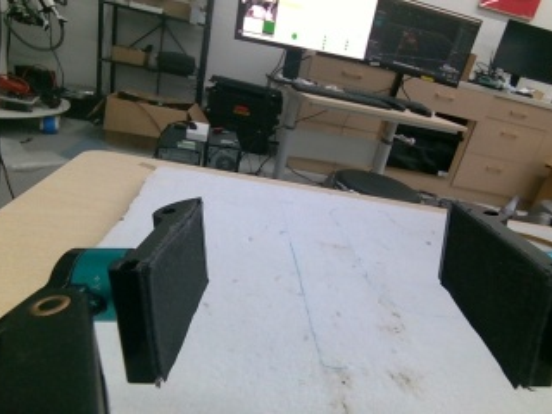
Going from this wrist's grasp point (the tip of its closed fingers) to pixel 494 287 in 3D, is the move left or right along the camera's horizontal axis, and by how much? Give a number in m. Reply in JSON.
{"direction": "right", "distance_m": 0.036}

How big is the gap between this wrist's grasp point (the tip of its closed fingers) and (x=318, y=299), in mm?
144

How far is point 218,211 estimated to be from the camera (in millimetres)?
343

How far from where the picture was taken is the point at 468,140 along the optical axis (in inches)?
110.16

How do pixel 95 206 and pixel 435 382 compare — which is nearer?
pixel 435 382

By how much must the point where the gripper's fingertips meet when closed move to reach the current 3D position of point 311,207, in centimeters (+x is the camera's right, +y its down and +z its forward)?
(2.4, -0.7, 27.9)

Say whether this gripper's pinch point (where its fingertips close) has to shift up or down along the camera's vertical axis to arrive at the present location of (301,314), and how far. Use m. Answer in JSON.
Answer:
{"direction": "down", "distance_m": 0.058}

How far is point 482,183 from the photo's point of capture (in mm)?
2939

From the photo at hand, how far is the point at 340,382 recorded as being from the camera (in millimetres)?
187

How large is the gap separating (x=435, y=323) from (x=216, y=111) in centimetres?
255.2

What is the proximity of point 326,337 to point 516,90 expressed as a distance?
3.368 meters

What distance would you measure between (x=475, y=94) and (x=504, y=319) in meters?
3.011

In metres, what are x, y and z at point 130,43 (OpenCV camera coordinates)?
(-1.163, -1.305, 3.020)

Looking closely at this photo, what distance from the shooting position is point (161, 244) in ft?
0.252

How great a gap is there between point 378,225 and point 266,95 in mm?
2296

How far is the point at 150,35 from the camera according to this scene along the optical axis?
118.60 inches

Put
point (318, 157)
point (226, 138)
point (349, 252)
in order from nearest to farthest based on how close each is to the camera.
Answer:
point (349, 252), point (226, 138), point (318, 157)

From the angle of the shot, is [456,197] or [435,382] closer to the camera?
[435,382]

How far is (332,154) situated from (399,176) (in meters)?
0.617

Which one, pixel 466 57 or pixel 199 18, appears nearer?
pixel 466 57

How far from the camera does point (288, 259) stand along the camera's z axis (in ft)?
0.944

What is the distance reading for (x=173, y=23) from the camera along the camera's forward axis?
298.8cm

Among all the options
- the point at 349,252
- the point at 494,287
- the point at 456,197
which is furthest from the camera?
the point at 456,197

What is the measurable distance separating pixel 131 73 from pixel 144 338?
11.020ft

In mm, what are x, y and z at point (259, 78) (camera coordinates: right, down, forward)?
(-133, -1069, 3118)

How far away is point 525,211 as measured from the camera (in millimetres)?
2937

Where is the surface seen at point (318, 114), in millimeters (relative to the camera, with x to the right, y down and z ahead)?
(297, -644, 2607)
